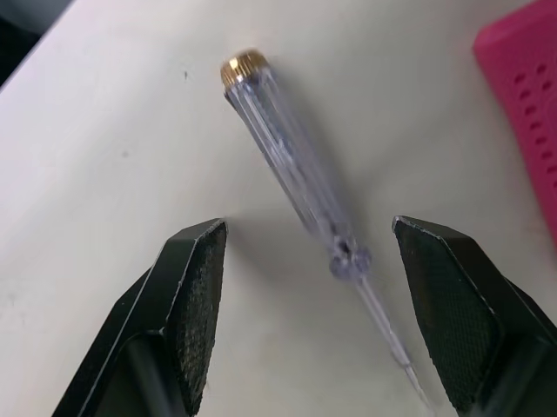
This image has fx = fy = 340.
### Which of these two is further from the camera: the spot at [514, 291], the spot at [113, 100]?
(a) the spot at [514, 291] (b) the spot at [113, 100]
b

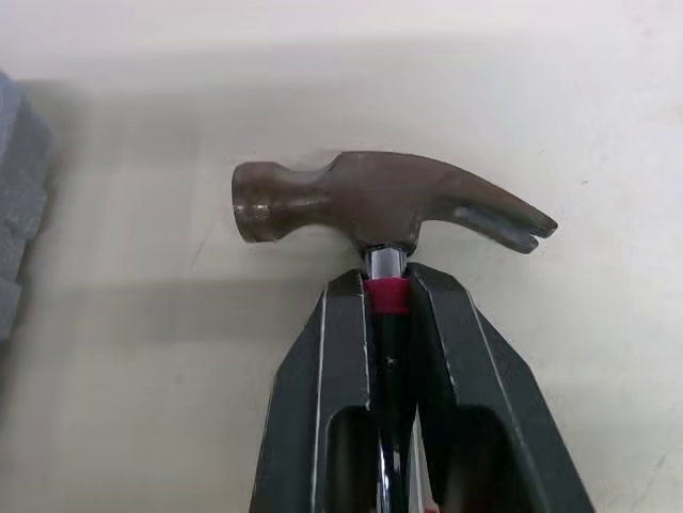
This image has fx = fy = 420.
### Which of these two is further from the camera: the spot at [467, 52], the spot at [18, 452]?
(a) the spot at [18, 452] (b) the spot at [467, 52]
b

